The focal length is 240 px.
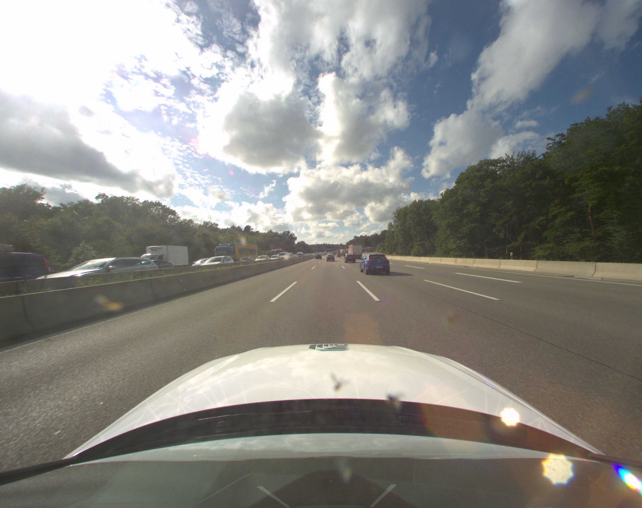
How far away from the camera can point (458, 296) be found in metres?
8.11

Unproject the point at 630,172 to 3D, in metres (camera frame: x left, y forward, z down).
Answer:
(-37.19, 29.26, -9.60)

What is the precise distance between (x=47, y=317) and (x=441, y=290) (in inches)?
451

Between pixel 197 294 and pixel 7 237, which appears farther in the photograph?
pixel 7 237

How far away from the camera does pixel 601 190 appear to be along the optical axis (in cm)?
3201

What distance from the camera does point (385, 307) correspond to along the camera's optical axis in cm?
678

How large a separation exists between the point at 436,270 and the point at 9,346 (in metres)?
21.6

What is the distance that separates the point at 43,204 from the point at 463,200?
118563 mm

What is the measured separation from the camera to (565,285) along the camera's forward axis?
1021cm

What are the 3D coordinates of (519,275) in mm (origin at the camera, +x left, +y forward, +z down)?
(-11899, 14722, 1378)

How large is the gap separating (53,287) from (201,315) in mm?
3773

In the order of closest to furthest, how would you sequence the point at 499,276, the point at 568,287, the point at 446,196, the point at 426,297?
the point at 426,297 < the point at 568,287 < the point at 499,276 < the point at 446,196

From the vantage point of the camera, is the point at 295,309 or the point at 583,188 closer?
the point at 295,309

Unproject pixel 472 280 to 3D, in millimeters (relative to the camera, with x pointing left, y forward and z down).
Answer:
(-7587, 12398, 1445)

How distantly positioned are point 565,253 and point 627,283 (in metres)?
37.0

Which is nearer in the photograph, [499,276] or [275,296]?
[275,296]

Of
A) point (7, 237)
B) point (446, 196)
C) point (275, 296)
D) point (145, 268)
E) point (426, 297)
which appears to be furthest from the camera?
point (446, 196)

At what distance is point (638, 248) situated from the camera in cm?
3164

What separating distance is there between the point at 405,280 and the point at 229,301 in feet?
29.6

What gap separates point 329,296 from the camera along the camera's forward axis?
28.7 ft

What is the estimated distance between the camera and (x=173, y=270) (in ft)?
38.6

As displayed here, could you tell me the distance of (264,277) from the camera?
1666 centimetres

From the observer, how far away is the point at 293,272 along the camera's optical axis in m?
21.3
